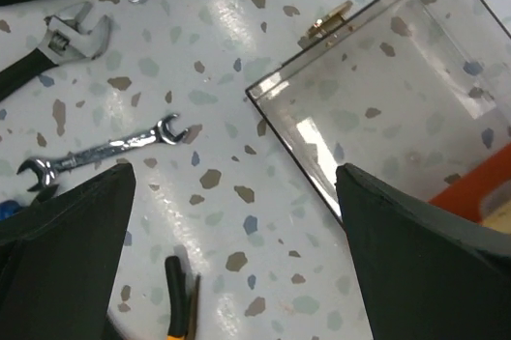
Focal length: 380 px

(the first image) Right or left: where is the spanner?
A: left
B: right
A
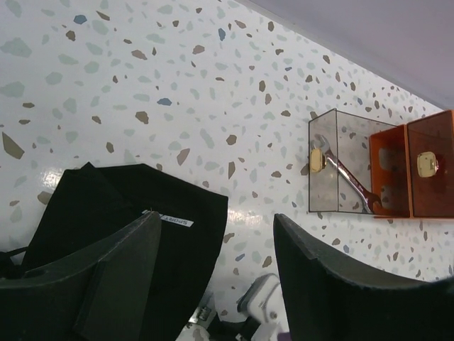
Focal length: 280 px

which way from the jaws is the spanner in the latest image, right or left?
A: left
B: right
B
